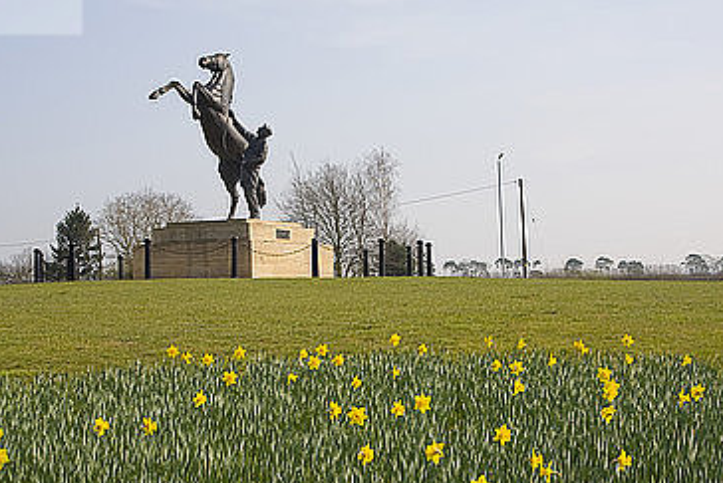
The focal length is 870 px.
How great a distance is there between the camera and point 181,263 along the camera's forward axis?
92.8ft

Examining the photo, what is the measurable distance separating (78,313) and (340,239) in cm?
3872

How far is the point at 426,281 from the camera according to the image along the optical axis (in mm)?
23849

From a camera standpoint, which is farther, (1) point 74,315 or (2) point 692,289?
(2) point 692,289

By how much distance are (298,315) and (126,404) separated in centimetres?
891

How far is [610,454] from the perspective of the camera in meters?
4.71

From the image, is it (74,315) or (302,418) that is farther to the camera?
(74,315)

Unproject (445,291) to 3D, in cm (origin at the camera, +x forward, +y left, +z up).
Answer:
(2030, -198, -117)

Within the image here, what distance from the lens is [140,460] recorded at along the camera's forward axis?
15.1 feet

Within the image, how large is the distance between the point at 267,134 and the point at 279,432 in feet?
76.5

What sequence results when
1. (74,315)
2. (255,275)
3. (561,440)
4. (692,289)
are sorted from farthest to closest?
(255,275) > (692,289) > (74,315) > (561,440)

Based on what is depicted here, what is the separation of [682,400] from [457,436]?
169cm

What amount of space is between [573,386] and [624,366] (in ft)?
5.23

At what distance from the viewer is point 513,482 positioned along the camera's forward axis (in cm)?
395

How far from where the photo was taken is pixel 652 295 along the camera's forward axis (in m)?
19.3

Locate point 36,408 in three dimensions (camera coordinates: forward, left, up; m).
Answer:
(6.10, 2.28, -1.18)

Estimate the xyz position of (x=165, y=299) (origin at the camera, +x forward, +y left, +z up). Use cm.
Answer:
(1786, 401, -119)

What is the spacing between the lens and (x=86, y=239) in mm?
51135

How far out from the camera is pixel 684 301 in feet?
58.5

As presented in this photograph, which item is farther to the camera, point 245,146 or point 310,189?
point 310,189

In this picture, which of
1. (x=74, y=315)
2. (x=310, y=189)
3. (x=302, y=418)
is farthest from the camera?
(x=310, y=189)

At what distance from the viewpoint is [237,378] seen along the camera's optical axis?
7.28 m

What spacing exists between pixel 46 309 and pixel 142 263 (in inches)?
528
